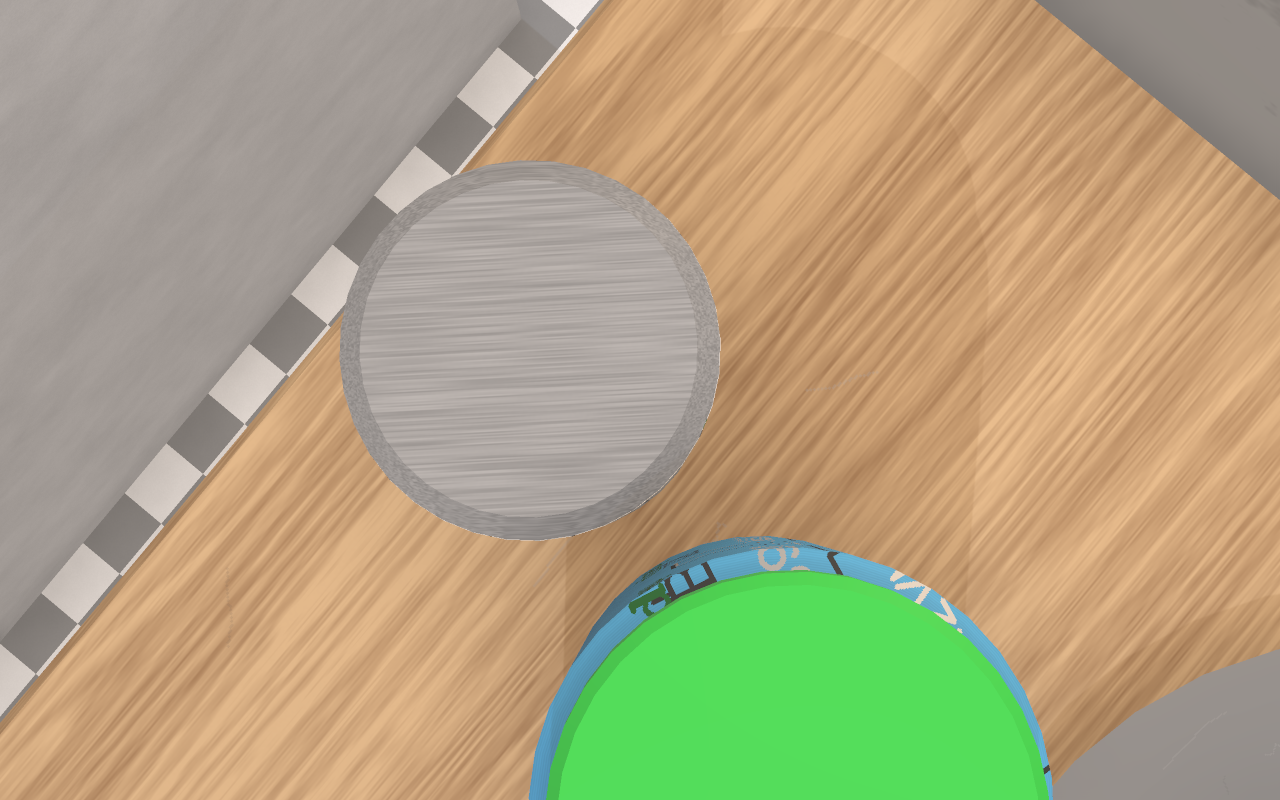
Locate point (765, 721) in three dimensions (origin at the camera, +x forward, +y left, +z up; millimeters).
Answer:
(375, -20, -51)

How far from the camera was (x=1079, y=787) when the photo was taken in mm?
510

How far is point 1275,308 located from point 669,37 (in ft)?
0.485

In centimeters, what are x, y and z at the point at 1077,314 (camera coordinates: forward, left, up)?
(52.9, -9.7, 1.9)

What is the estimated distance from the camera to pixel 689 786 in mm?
375

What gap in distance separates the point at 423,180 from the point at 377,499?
0.800 metres

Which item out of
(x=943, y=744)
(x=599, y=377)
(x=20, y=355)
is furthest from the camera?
(x=20, y=355)

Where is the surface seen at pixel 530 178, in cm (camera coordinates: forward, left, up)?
(40.9, 1.9, 3.8)

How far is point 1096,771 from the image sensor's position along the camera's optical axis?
0.510 m

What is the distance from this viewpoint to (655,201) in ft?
1.743

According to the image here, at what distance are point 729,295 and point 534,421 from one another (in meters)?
0.131

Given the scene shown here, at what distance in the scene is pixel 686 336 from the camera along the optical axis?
0.408m

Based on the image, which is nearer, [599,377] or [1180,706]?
[599,377]

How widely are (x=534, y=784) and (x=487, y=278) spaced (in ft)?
0.283

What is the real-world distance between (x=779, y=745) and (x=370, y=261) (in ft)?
0.362

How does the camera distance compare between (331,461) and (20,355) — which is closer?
(331,461)

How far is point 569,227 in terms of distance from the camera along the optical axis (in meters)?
0.409

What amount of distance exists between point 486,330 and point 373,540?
0.434ft

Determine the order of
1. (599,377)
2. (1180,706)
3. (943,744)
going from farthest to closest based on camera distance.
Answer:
(1180,706) > (599,377) > (943,744)

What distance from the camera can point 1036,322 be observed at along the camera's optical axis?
20.84 inches

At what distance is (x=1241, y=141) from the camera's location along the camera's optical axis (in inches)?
20.19

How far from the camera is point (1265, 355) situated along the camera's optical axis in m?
0.528
